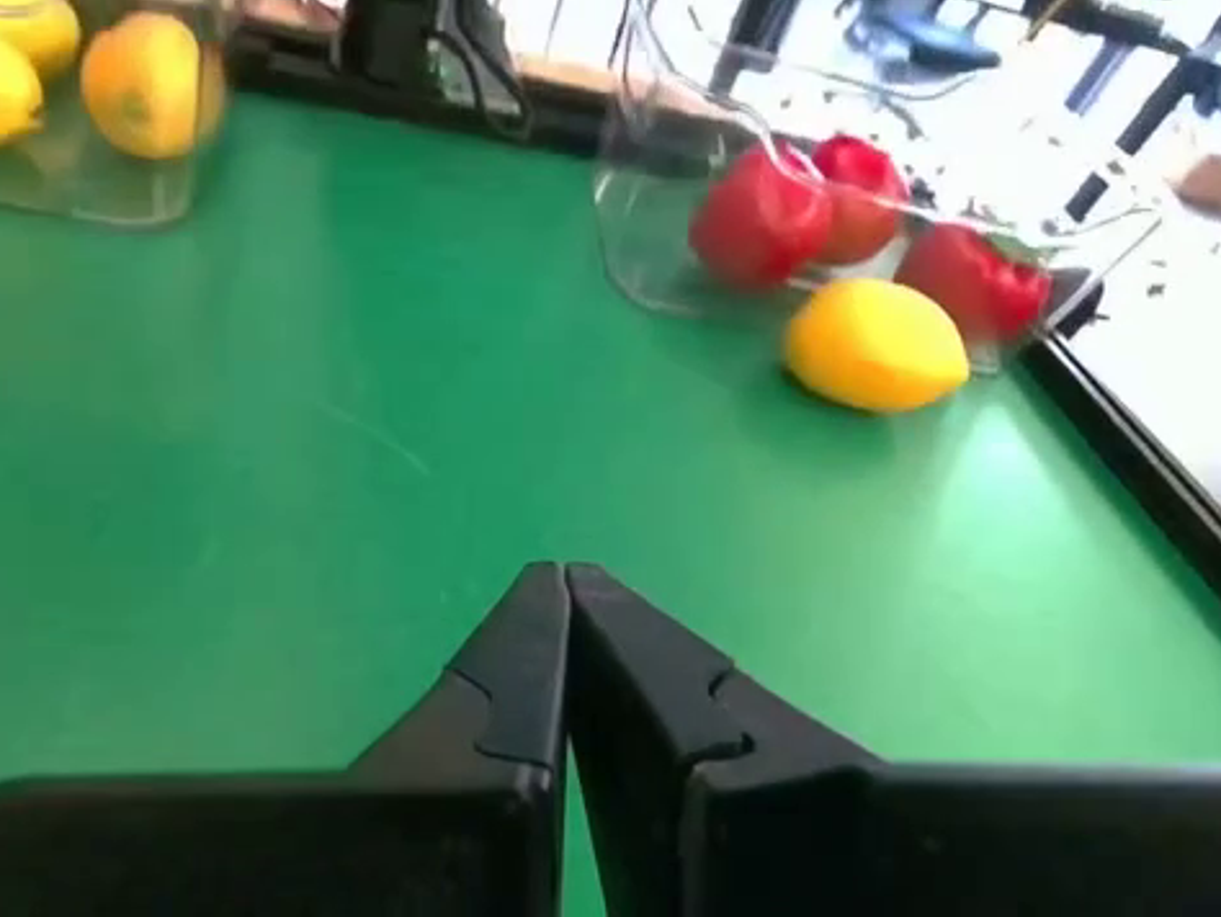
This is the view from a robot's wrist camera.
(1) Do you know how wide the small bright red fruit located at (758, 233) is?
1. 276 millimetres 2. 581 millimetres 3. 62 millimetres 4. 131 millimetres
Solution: 3
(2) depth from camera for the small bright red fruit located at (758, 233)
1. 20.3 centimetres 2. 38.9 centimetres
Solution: 2
